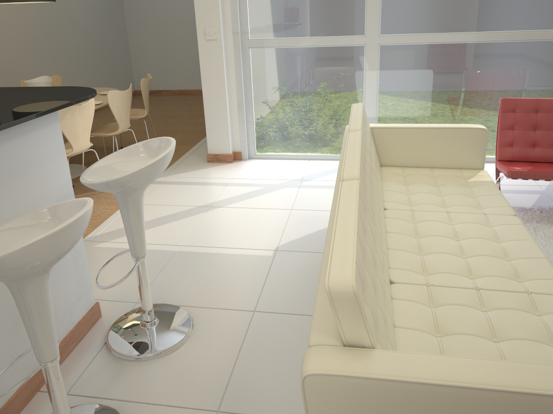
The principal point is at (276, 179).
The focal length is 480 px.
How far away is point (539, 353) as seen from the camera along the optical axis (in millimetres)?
1617

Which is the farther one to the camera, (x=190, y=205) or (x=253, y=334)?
(x=190, y=205)

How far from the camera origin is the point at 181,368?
2.24 meters

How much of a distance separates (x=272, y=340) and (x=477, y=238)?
1.15m

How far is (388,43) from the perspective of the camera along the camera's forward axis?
4.63 meters

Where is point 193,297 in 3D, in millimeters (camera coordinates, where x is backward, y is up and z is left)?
(-2795, -694, 485)

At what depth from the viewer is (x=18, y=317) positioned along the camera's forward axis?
2.03 metres

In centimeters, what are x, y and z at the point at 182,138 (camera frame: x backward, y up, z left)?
(-625, 52, 123)

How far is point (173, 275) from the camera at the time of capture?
304cm

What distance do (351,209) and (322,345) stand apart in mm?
514

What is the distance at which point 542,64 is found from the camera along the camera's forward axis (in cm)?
446

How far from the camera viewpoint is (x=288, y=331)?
97.1 inches

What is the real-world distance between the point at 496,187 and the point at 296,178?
1.99 metres

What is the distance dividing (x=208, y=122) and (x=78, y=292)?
2.89 metres

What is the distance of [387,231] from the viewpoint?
2.50 metres

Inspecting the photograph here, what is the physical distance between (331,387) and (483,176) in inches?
97.4

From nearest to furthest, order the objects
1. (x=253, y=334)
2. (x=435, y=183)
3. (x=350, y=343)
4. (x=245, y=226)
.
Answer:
(x=350, y=343) < (x=253, y=334) < (x=435, y=183) < (x=245, y=226)

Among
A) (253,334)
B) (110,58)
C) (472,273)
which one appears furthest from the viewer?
(110,58)

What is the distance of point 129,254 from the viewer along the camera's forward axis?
3.32m

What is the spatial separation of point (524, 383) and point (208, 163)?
4.35 metres

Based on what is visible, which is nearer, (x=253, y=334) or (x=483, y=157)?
(x=253, y=334)

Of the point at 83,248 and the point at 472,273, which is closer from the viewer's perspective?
the point at 472,273

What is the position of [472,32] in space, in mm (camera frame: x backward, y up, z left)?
(-4468, 1374, -1830)
